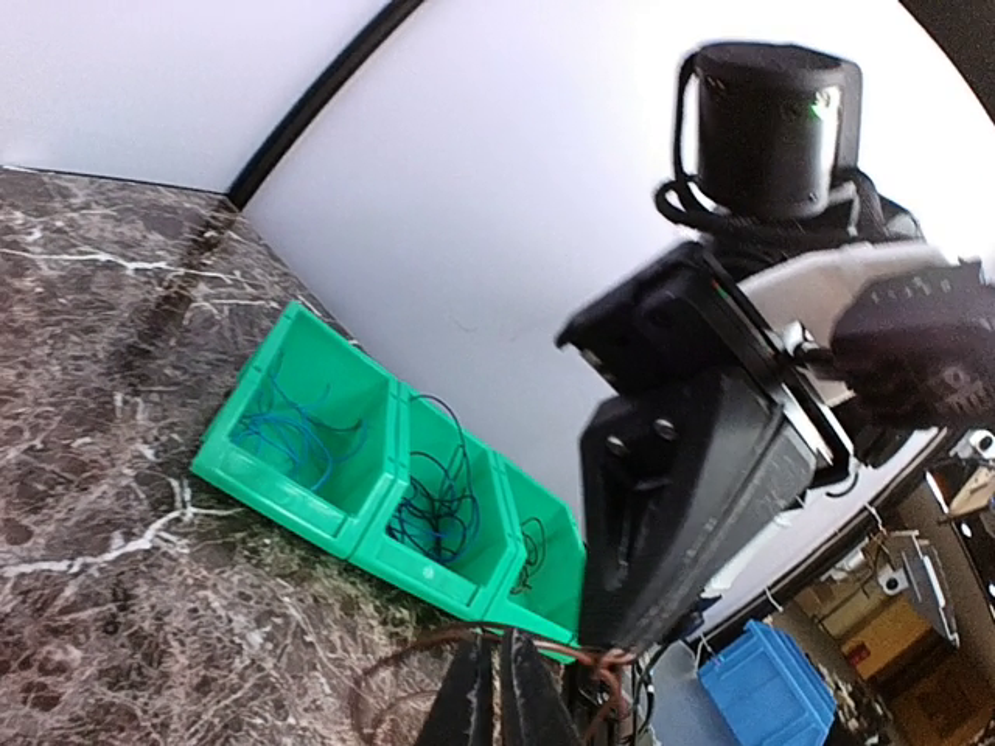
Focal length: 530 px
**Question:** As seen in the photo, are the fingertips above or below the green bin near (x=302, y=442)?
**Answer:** below

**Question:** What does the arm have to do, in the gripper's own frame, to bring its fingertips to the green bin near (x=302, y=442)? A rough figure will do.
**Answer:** 6in left / 5in down / 12in forward

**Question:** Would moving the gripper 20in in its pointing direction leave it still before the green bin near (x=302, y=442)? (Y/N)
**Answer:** N

